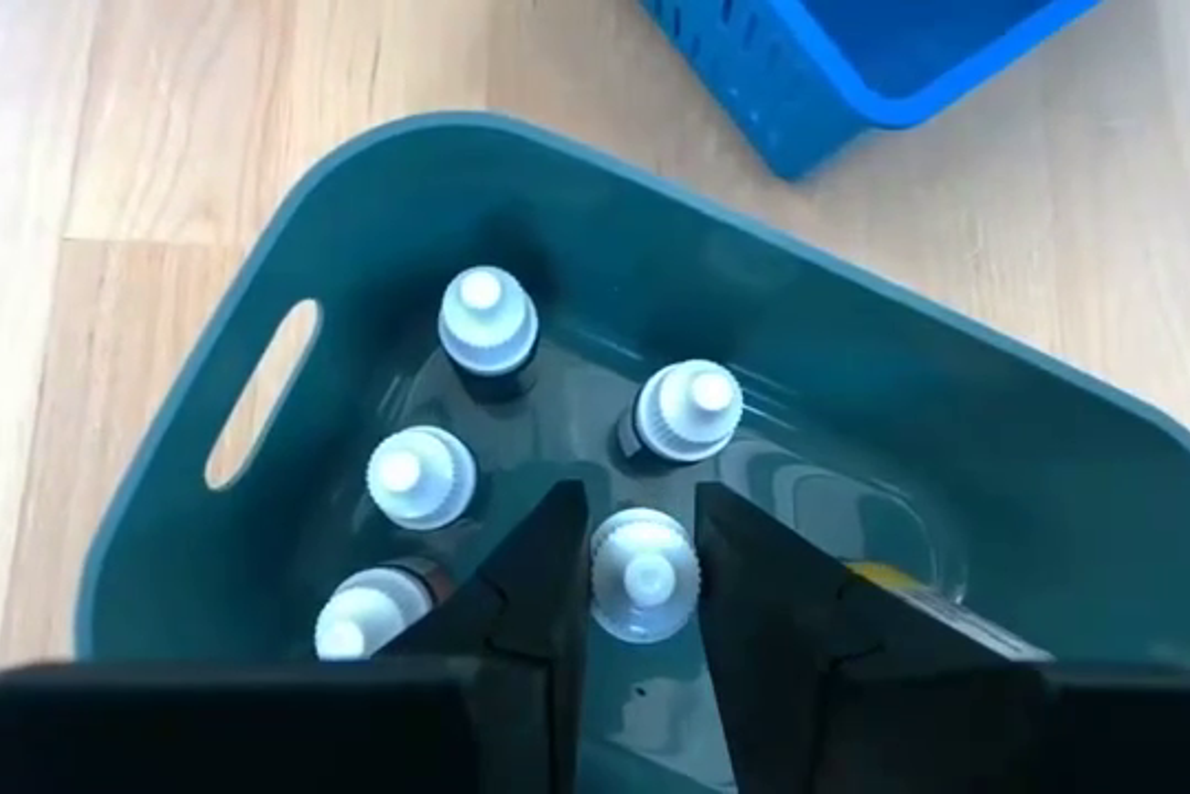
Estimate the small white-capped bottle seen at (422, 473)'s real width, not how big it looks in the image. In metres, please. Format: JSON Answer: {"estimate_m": 0.02}
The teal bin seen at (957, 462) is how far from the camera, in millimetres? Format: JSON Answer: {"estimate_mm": 139}
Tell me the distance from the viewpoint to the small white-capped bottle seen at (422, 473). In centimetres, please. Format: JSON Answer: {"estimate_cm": 11}
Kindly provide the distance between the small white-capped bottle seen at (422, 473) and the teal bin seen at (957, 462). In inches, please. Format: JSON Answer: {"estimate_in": 4}
